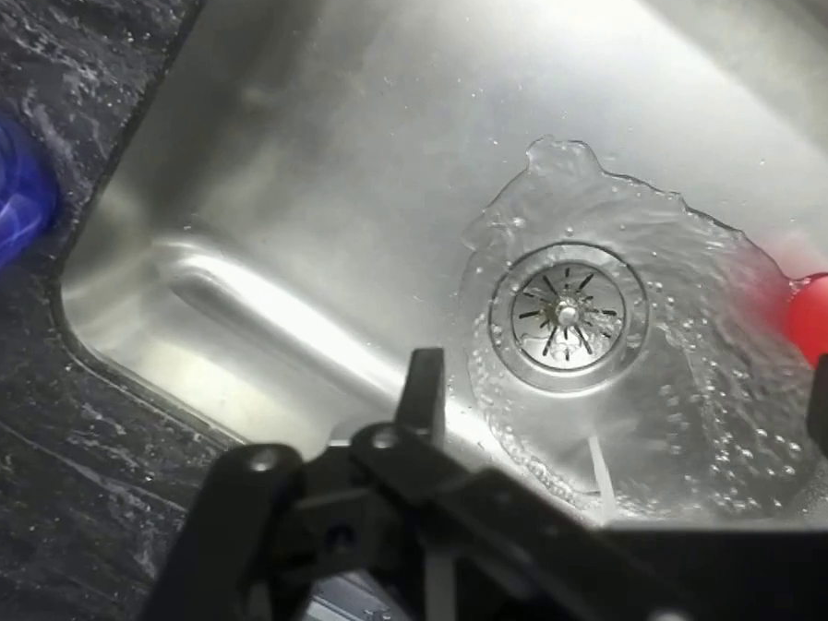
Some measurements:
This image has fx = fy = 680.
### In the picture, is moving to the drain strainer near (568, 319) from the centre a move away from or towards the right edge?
towards

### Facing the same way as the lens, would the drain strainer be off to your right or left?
right

